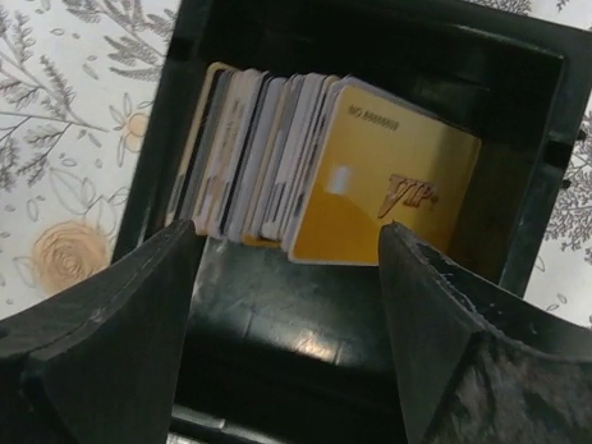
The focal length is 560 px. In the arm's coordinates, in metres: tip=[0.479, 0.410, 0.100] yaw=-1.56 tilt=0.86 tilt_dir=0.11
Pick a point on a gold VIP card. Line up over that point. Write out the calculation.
Gold VIP card: pixel (398, 158)
Going straight down, the gripper lands at: (293, 224)
Error right in the picture ~ 0.033 m
Error up in the picture ~ 0.019 m
Picture right, in the arm's axes = (cos(yaw), sin(yaw)) = (cos(-1.56), sin(-1.56)) = (0.011, -1.000)
Picture up, in the arm's axes = (-sin(yaw), cos(yaw)) = (1.000, 0.011)
Move = error right * picture right + error up * picture up = 0.033 * (0.011, -1.000) + 0.019 * (1.000, 0.011) = (0.019, -0.033) m
Goal = tip + move = (0.479, 0.410) + (0.019, -0.033) = (0.498, 0.377) m
Distance to move = sqrt(0.019**2 + (-0.033)**2) = 0.038 m
Lined up before moving (within 0.02 m)? 0.038 >= 0.02, so no
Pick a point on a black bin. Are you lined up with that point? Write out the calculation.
Black bin: pixel (285, 397)
Going straight down, the gripper lands at: (293, 224)
Error right in the picture ~ -0.011 m
Error up in the picture ~ -0.080 m
Picture right, in the arm's axes = (cos(yaw), sin(yaw)) = (cos(-1.56), sin(-1.56)) = (0.011, -1.000)
Picture up, in the arm's axes = (-sin(yaw), cos(yaw)) = (1.000, 0.011)
Move = error right * picture right + error up * picture up = -0.011 * (0.011, -1.000) + (-0.080) * (1.000, 0.011) = (-0.080, 0.010) m
Goal = tip + move = (0.479, 0.410) + (-0.080, 0.010) = (0.399, 0.420) m
Distance to move = sqrt((-0.080)**2 + 0.010**2) = 0.081 m
Lined up (within 0.02 m)? 0.081 >= 0.02, so no
